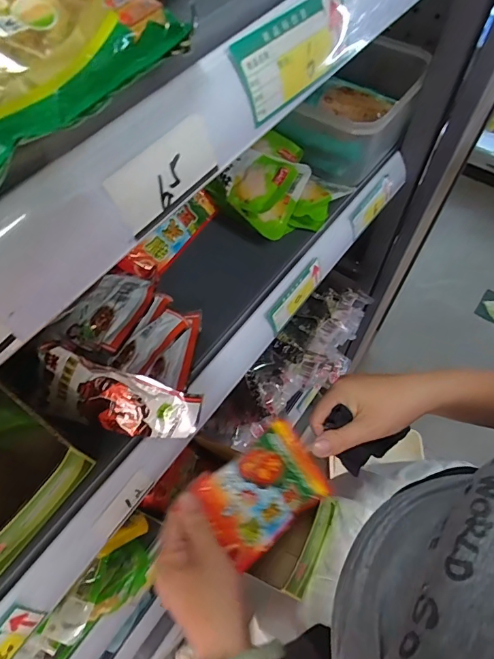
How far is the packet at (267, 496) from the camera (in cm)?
41.4
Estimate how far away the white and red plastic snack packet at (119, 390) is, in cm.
34.7
